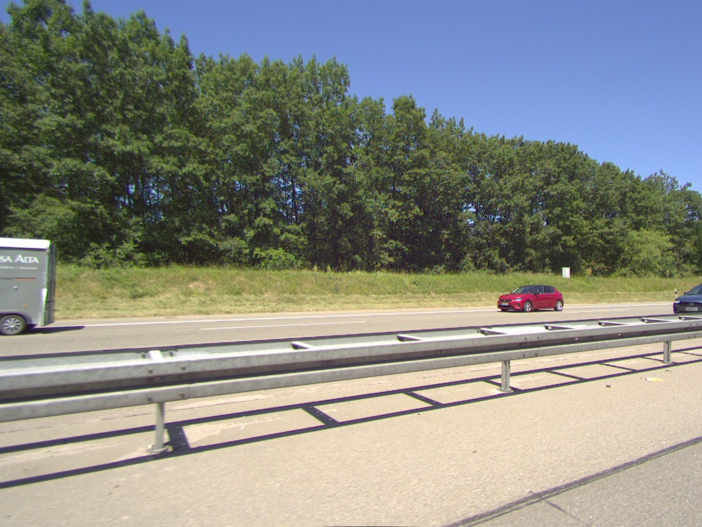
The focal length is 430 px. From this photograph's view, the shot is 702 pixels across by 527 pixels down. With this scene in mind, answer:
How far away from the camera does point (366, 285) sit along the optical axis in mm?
28608

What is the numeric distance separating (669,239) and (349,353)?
83.3 meters

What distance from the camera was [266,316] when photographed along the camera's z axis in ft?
58.1

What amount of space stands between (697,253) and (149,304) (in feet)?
285

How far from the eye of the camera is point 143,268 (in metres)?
24.0

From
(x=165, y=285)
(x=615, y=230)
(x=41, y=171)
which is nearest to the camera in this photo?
(x=165, y=285)

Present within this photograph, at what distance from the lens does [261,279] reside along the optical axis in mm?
25614

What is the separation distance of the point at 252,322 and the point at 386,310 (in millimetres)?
7821

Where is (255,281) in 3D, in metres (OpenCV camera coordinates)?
(-5.52, 0.99, 25.30)

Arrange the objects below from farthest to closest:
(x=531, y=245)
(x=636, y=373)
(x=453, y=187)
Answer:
(x=531, y=245) → (x=453, y=187) → (x=636, y=373)

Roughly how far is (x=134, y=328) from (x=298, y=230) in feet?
94.9

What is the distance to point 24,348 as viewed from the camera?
9160 mm

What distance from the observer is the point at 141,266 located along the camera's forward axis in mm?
24683

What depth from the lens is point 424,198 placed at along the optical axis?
47.2m

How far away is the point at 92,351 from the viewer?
873cm

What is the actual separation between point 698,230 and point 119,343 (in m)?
89.2

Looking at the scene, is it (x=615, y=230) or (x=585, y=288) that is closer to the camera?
(x=585, y=288)

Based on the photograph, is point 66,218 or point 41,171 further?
point 41,171

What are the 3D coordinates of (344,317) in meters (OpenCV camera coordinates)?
(-0.25, 2.03, 16.89)

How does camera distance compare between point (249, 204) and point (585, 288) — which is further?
point (585, 288)

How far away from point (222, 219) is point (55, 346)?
2788 centimetres

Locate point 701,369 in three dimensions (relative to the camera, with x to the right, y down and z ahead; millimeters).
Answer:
(5534, 1614, 6543)

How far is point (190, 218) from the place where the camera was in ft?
115
